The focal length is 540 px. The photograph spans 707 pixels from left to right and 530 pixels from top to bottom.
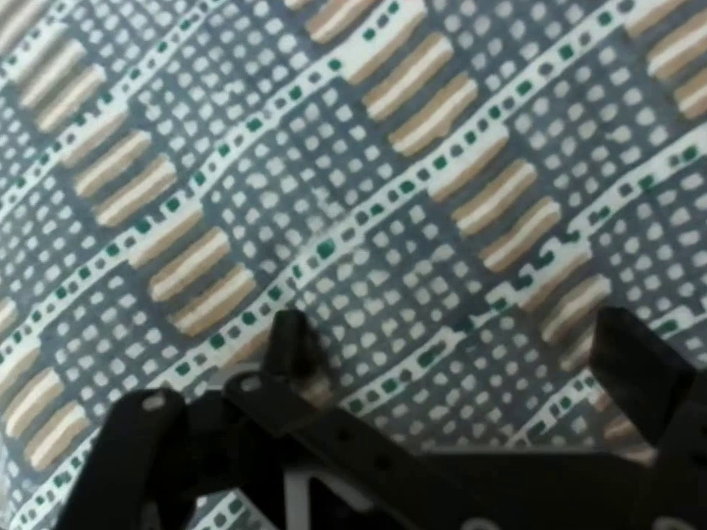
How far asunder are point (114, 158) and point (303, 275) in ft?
0.222

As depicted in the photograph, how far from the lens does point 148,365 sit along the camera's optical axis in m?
0.165

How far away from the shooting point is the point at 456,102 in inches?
5.99

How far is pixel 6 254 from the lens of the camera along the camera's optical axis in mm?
170

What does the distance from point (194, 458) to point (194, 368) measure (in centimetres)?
5.6

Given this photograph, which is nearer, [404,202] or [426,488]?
[426,488]

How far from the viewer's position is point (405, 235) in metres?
0.156

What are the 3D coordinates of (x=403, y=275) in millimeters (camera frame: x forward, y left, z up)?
(157, -15, -3)

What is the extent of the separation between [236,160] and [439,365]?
0.085 metres

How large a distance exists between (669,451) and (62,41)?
18.7 centimetres

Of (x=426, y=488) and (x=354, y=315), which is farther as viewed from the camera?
(x=354, y=315)

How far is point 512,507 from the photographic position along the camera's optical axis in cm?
8.3

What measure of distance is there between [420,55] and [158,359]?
11.8cm

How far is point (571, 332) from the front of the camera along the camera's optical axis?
6.32 inches

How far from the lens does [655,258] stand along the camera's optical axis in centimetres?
15.3

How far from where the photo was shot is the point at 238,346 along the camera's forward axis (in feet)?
0.538

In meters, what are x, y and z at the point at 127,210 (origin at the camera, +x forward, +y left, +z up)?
(0.163, 0.069, 0.016)

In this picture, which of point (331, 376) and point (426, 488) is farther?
point (331, 376)

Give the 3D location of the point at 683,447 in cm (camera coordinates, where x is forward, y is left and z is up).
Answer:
(8.8, -5.4, -3.0)

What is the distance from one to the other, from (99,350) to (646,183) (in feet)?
0.548

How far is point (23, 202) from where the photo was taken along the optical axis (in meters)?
0.167
